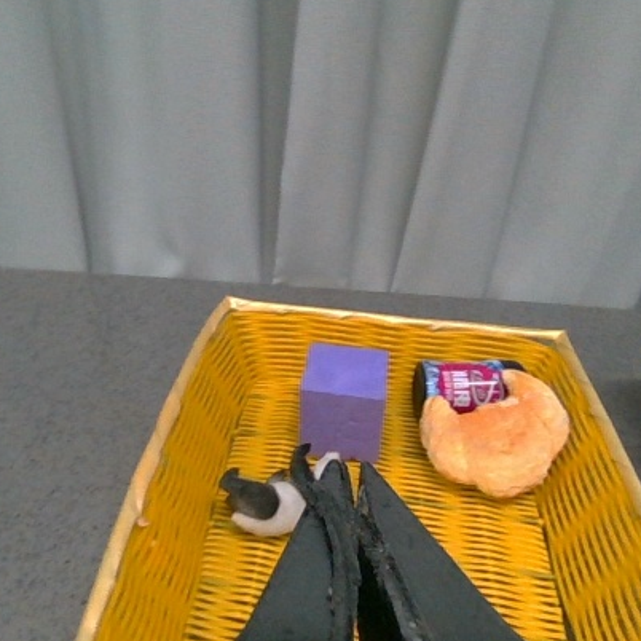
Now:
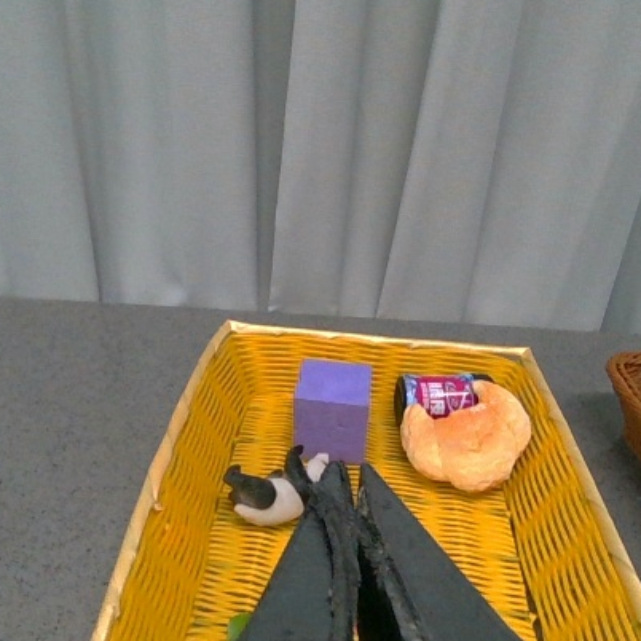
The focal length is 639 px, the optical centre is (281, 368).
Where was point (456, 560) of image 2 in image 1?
[483, 577]
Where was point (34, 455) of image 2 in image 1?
[10, 448]
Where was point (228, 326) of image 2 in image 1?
[228, 303]
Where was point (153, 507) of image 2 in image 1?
[137, 523]
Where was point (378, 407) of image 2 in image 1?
[395, 395]
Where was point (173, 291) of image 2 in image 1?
[168, 261]
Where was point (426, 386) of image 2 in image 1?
[449, 375]
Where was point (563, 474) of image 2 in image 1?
[607, 480]
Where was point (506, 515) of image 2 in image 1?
[538, 524]
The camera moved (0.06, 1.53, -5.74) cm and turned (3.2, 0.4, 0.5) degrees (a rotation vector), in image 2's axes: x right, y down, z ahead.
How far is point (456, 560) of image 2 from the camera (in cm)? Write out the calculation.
In image 1: (483, 577)
Lens distortion: small
Corrected for the turn = (483, 577) rotated by (-3.2, -0.4, -0.5) degrees = (484, 615)
Disparity in y = 615 − 560 = 55 px
Pixels from centre = 615 − 368 = 247 px
Depth = (focal length × move down − pixels from centre × move ahead) / disparity = (639 × 1.53 − 247 × (-5.74)) / 55 = (977.67 − (-1417.78)) / 55 = 2395.45 / 55 = 43.6 cm
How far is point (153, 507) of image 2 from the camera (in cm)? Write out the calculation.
In image 1: (137, 523)
Lens distortion: small
Corrected for the turn = (137, 523) rotated by (-3.2, -0.4, -0.5) degrees = (132, 563)
Disparity in y = 563 − 507 = 56 px
Pixels from centre = 563 − 368 = 195 px
Depth = (focal length × move down − pixels from centre × move ahead) / disparity = (639 × 1.53 − 195 × (-5.74)) / 56 = (977.67 − (-1119.3)) / 56 = 2096.97 / 56 = 37.4 cm
